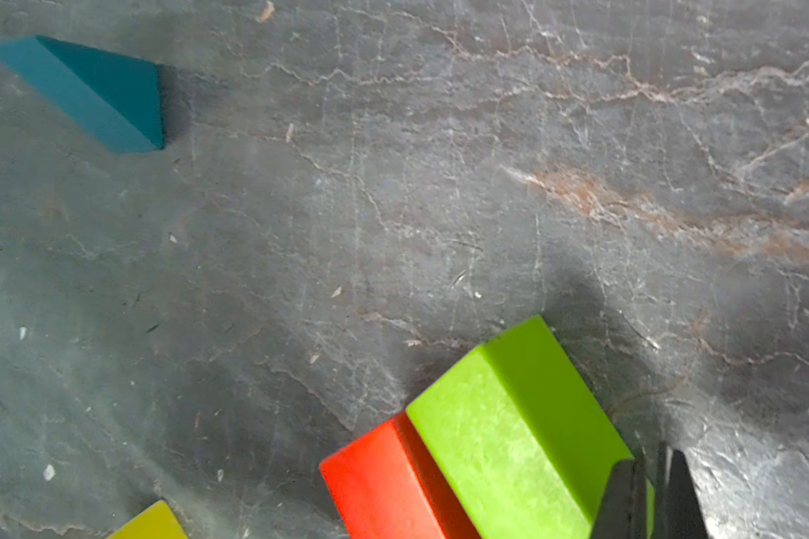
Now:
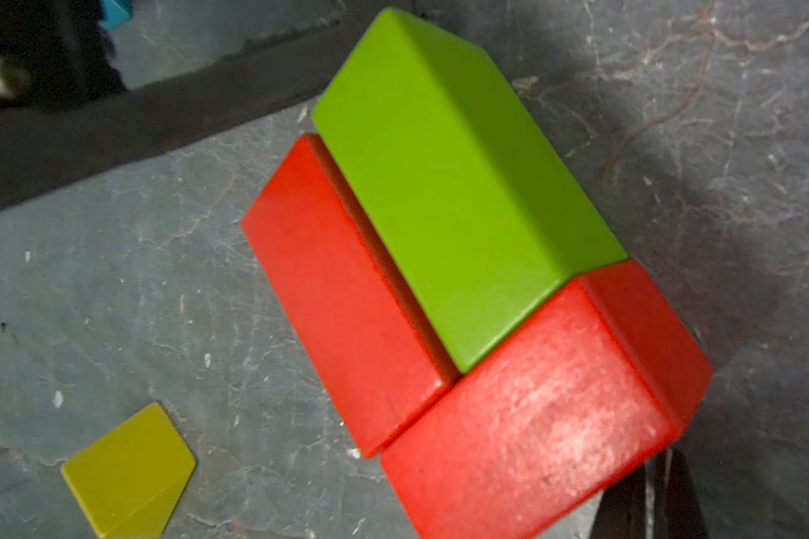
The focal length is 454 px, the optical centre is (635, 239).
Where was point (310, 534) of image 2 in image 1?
out of view
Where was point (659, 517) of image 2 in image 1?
on the gripper
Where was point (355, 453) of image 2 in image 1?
out of view
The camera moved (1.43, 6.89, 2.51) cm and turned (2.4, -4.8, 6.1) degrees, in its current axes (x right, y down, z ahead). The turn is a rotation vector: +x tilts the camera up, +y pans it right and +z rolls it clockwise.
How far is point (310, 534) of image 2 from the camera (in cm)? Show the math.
Match in image 1: out of view, so can't triangulate
Depth: about 14.5 cm
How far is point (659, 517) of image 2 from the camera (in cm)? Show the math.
Match in image 1: it moves with the camera, so can't triangulate
Depth: about 8.0 cm
